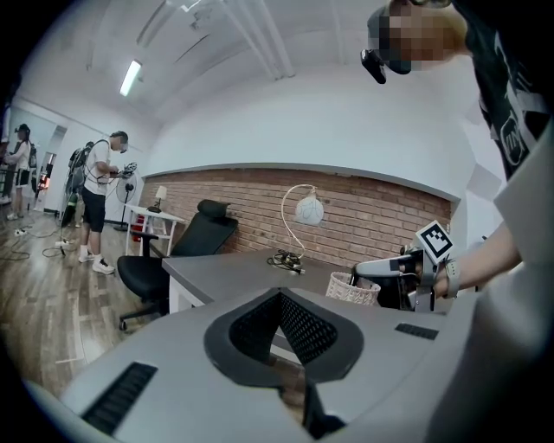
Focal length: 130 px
closest to cam between the point at column 165, row 181 and the holder at pixel column 353, row 288?
A: the point at column 165, row 181
B: the holder at pixel column 353, row 288
B
Is the point at column 325, row 290 less than 29 cm away from where the picture was taken?
A: No
B: Yes
A
State how much farther from the camera the point at column 254, row 184 is than the point at column 285, row 236.
A: 17 cm
B: 37 cm
A
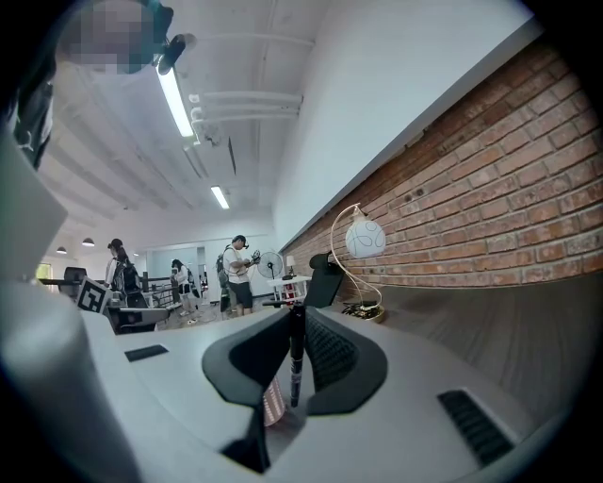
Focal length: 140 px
closest to cam between the point at column 403, row 236 and the point at column 200, row 285?
A: the point at column 200, row 285
B: the point at column 403, row 236
B
Is the point at column 180, row 238 less than 700 cm away from where the picture was taken?
A: Yes
B: No
A
State how much farther from the camera the point at column 373, row 208 is than the point at column 408, row 251.
A: 11 cm
B: 21 cm
B
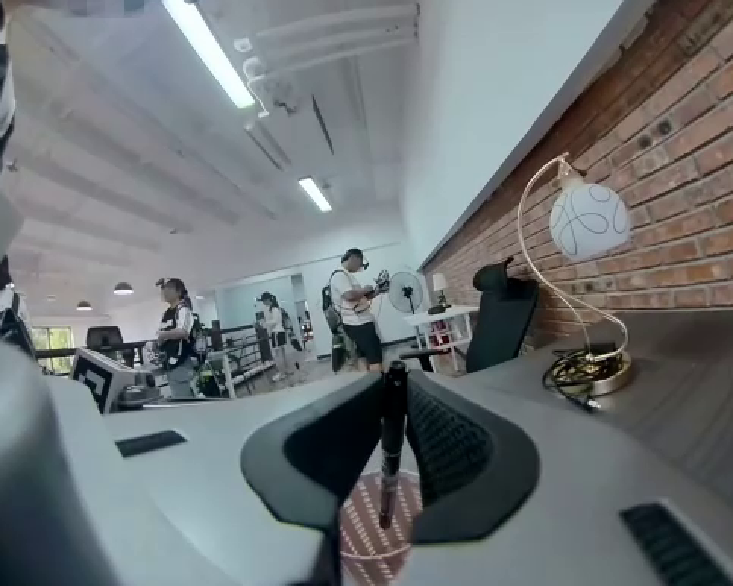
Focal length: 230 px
closest to cam between the point at column 269, row 138 and the point at column 279, row 354?
A: the point at column 269, row 138
B: the point at column 279, row 354
A
Is the point at column 377, row 252 less than 1000 cm away from where the picture was taken?
A: Yes
B: No
A
State how much farther from the camera the point at column 223, row 184 is than the point at column 375, row 336.
A: 41 cm
B: 70 cm
C: 118 cm
D: 25 cm
C
